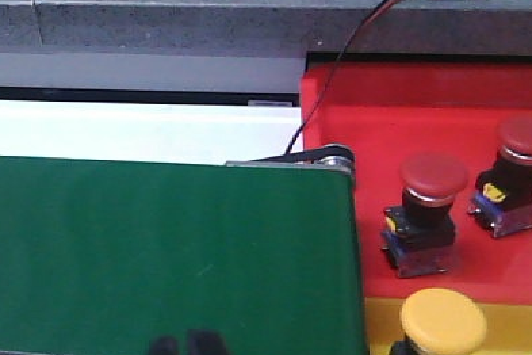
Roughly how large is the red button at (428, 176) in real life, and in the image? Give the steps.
Actual span: about 3.7 cm
Edges: (401, 176), (467, 176)
Span in pixels = 467 - 401 = 66 px
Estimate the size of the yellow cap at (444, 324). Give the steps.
Actual span: about 3.7 cm
Edges: (419, 290), (467, 354)
Span in pixels = sqrt((467 - 419)^2 + (354 - 290)^2) = 80 px
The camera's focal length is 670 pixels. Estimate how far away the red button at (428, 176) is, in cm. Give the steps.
Distance from the camera = focal length * actual span / span in pixels = 670 * 3.7 / 66 = 37.6 cm
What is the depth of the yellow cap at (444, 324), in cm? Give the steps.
Distance from the camera = focal length * actual span / span in pixels = 670 * 3.7 / 80 = 31.0 cm
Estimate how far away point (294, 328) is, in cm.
32.4
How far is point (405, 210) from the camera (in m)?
0.411
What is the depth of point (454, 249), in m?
0.421
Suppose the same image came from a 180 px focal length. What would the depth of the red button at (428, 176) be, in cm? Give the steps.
Distance from the camera = focal length * actual span / span in pixels = 180 * 3.7 / 66 = 10.1 cm
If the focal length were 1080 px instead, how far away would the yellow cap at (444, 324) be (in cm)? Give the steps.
Distance from the camera = focal length * actual span / span in pixels = 1080 * 3.7 / 80 = 50.0 cm
